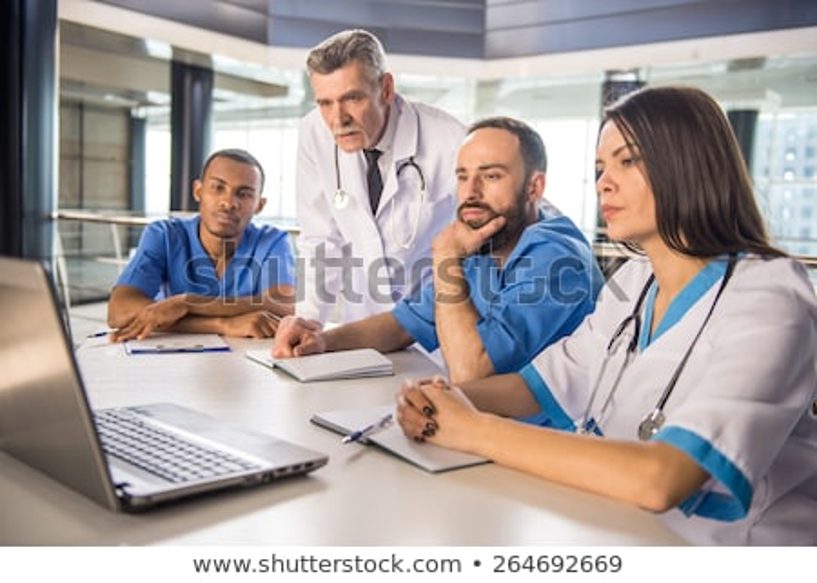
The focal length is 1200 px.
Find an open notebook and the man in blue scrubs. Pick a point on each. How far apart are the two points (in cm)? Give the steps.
Open notebook: at (394, 438), depth ≈ 188.2 cm
Man in blue scrubs: at (483, 271), depth ≈ 273.9 cm
Offset in the image plane ≈ 33.7 cm
Depth offset = 273.9 - 188.2 = 85.7 cm
Straight-line distance = √(offset in the image plane² + depth offset²) = √(33.7² + 85.7²) = 92.1 cm
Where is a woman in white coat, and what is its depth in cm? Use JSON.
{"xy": [667, 349], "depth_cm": 194.4}
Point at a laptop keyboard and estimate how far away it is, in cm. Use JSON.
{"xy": [162, 449], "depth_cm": 172.3}
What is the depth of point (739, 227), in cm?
194.7
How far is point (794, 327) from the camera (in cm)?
176.6
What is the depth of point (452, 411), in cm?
187.1
